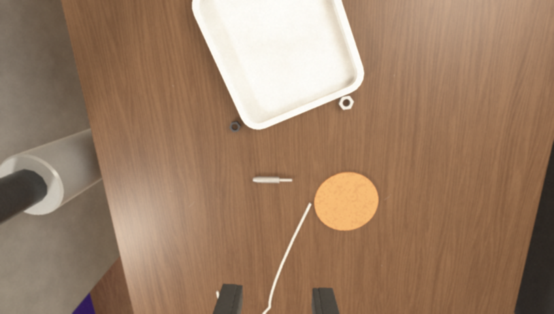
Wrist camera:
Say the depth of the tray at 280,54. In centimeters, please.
around 37.7 cm
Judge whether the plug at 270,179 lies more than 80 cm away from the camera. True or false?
false
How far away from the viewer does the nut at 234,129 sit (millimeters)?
around 404 mm
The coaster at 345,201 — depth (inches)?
around 17.1 in
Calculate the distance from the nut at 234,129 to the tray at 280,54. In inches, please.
around 4.4 in
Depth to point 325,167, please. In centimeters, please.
around 42.3 cm
